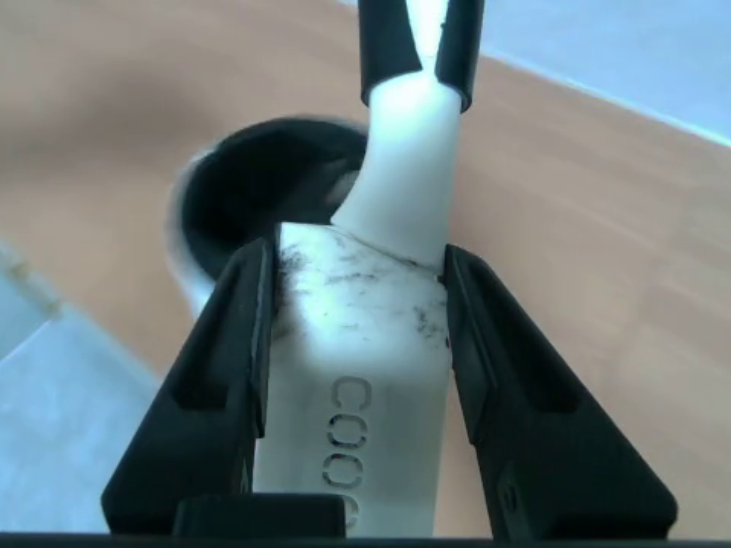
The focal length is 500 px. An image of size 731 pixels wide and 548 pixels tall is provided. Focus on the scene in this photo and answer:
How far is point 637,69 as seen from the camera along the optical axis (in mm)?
657

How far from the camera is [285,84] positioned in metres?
0.690

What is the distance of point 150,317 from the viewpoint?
46.9 cm

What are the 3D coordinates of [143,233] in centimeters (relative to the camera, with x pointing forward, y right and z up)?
(52.6, -24.5, 4.4)

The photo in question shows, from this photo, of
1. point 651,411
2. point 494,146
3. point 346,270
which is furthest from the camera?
point 494,146

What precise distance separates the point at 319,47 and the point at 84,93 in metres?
0.346

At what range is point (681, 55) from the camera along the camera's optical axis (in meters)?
0.622

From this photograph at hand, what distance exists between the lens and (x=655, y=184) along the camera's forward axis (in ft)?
2.044

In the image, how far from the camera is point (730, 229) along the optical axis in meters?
0.592

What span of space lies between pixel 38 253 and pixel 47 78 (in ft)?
1.098

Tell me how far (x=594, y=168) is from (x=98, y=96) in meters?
0.661

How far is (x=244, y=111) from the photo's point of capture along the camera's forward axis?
65.1cm

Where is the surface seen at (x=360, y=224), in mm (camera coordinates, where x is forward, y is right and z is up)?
(133, -2, 13)

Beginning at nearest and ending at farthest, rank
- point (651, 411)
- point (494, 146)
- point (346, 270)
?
point (346, 270), point (651, 411), point (494, 146)

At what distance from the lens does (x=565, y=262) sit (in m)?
0.545

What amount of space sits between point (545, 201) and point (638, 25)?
248 mm

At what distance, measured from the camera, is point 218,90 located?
67.7cm

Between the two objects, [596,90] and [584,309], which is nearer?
[584,309]

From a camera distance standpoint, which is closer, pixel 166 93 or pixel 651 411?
pixel 651 411

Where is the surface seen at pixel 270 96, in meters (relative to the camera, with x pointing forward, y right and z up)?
(0.673, -0.132, 0.245)

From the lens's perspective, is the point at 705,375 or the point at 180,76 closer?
the point at 705,375

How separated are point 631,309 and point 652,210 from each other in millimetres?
149

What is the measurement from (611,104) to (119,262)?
2.170ft
